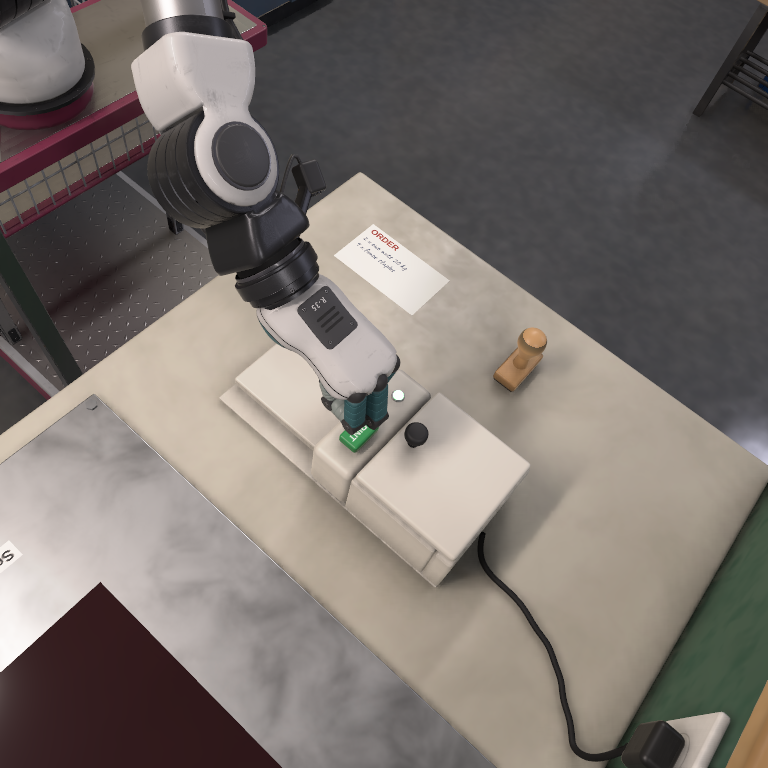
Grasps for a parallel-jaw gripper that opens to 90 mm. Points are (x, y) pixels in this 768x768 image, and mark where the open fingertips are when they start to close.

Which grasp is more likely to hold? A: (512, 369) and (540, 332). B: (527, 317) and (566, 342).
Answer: A

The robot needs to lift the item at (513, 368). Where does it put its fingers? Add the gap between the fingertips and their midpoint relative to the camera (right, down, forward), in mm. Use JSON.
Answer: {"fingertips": [[509, 335], [547, 363]], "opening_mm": 52, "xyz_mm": [161, -38, 783]}

